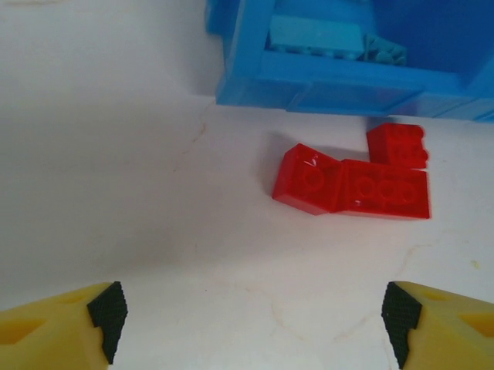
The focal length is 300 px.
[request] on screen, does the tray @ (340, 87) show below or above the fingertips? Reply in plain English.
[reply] The tray @ (340, 87) appears above the fingertips in the 2D image.
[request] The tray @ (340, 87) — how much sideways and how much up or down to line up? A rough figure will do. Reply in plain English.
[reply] Shift 5 cm to the right and 5 cm up.
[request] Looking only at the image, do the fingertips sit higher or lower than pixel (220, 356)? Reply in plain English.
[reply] The fingertips are higher in the image.
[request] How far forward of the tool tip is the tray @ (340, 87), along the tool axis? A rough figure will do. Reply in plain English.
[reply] 9 cm in the pointing direction.
